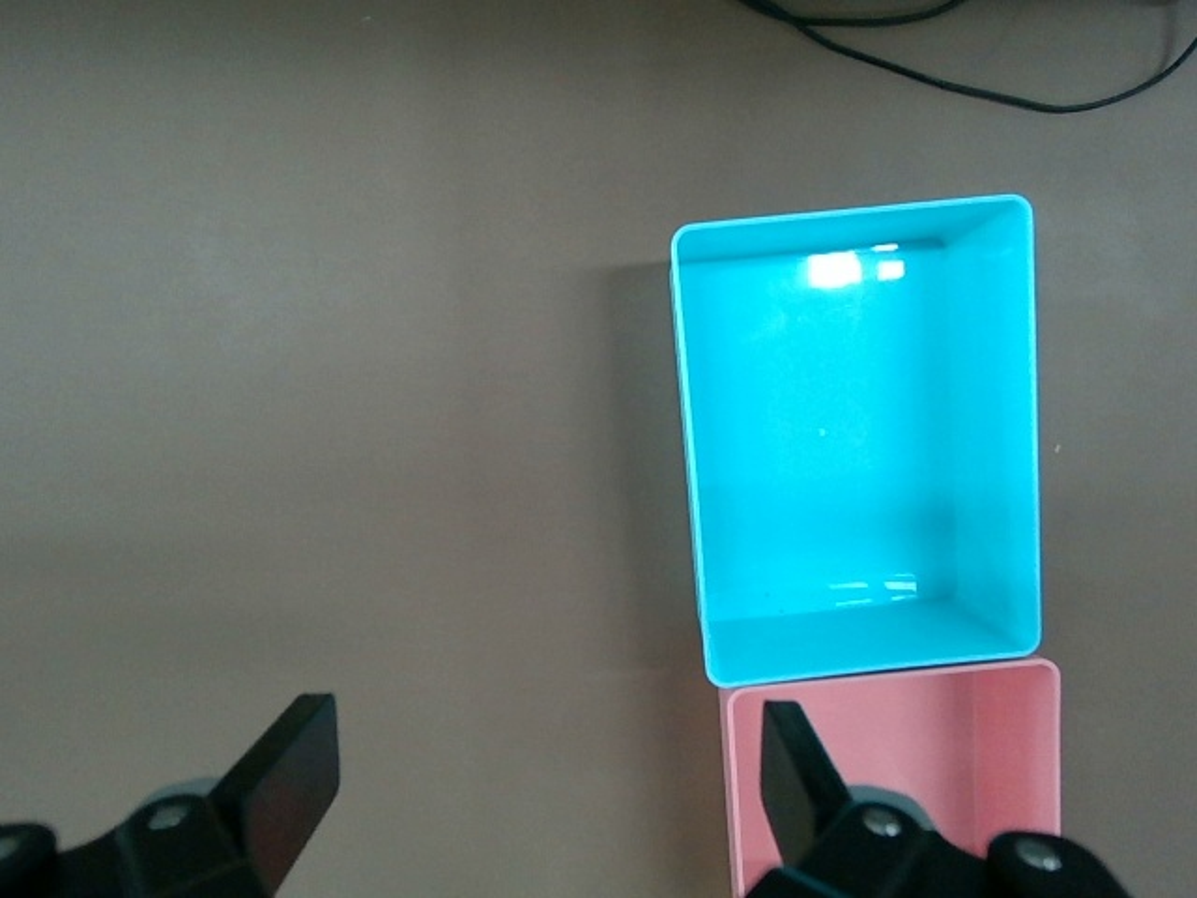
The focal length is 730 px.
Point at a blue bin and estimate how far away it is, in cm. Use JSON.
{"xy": [857, 341], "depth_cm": 58.9}
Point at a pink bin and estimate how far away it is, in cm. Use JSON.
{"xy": [962, 739], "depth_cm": 61.9}
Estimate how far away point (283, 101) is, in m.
0.56
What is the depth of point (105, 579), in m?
0.60
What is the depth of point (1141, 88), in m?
0.57
